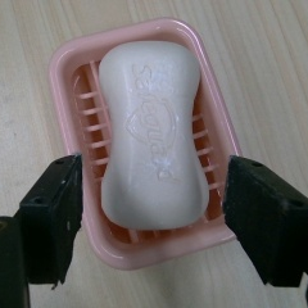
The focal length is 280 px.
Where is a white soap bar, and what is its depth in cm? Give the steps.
Position in the image: (153, 135)
Endpoints: (152, 41), (155, 229)
Size in pixels = sqrt((155 - 152)**2 + (229 - 41)**2) = 188 px
Actual size ~ 8.8 cm
Depth = focal length * actual size / size in pixels = 280 * 8.8 / 188 = 13.1 cm
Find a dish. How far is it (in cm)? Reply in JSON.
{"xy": [60, 77], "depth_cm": 14.3}
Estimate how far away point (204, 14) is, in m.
0.184
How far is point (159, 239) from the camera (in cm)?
13.7
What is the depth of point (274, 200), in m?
0.072
